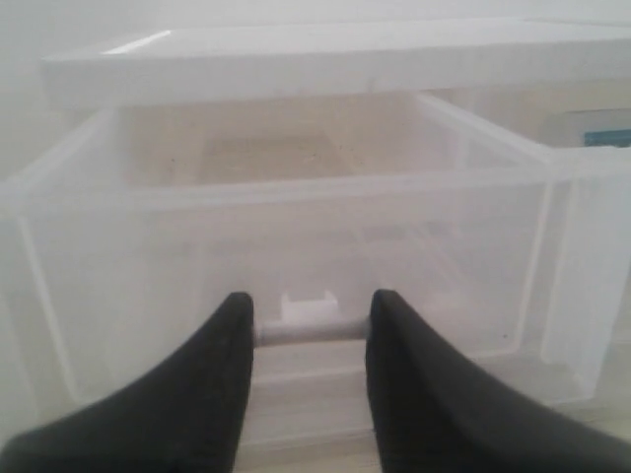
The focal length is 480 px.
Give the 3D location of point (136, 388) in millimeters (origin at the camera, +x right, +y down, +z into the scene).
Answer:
(-26, 26, 73)

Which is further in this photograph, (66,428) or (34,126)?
(34,126)

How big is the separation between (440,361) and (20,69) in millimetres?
448

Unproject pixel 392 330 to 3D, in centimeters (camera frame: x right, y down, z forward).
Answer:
(1.5, 2.2, 9.4)

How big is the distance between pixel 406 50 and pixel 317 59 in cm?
3.8

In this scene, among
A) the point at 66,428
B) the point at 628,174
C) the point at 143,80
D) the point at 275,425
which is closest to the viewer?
the point at 66,428

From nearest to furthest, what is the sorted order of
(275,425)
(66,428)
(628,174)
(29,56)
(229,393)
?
(66,428) < (229,393) < (628,174) < (275,425) < (29,56)

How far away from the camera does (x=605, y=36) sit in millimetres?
223

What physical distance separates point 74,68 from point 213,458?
0.17 m

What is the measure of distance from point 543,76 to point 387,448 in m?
0.19

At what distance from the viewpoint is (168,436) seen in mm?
58

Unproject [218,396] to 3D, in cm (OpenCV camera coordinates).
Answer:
(-1.5, 2.8, 7.5)

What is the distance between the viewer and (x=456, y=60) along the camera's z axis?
0.693 feet

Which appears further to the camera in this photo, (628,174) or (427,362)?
(628,174)

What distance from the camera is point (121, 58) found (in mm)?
193

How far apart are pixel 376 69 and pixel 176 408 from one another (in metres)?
0.17

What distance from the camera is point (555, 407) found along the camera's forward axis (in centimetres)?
30.5

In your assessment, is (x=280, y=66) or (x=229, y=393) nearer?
(x=229, y=393)

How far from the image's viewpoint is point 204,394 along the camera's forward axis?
7.2 cm

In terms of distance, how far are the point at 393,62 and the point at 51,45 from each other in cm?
32.9

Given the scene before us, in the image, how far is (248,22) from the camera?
418mm

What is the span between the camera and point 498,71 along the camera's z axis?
0.707 ft

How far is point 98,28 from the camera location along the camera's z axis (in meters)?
0.41
